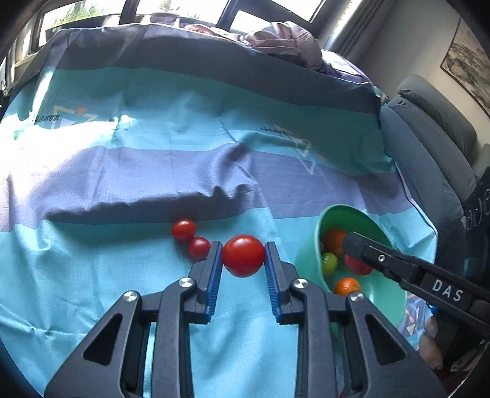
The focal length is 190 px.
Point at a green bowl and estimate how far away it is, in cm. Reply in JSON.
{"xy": [385, 293], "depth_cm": 21.9}
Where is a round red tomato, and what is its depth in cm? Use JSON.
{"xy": [199, 246], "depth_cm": 19.8}
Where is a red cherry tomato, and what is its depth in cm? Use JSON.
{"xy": [244, 253], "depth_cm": 10.9}
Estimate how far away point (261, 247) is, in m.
0.115
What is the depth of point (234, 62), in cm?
41.7
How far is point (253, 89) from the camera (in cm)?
47.8
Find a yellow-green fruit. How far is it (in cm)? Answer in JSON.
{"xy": [329, 259], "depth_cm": 23.8}
